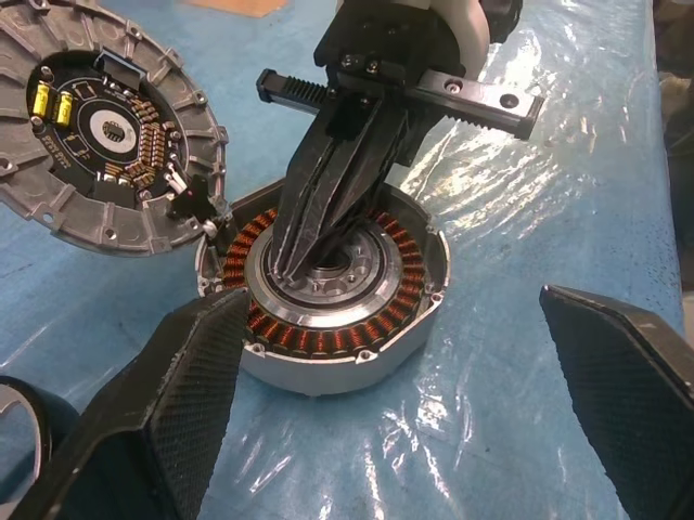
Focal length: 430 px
Operator: Let me know the depth of the lid near x=99, y=129. (Unit: mm) Answer in JSON.
Robot: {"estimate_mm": 139}
Operator: What's the extra depth of pixel x=197, y=26 beyond pixel x=91, y=339? (Unit: mm) Answer in JSON.
Robot: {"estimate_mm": 210}
Operator: Of pixel x=503, y=234 and pixel x=344, y=490, which has the smaller depth? Answer in JSON.
Robot: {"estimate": "pixel x=344, y=490"}
Operator: Please report the distance between the lens and pixel x=531, y=478. (Unit: mm) Answer in JSON.
Robot: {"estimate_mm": 135}
Operator: Distance of pixel x=380, y=294 from the lens? (Unit: mm) Answer in JSON.
Robot: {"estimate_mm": 153}
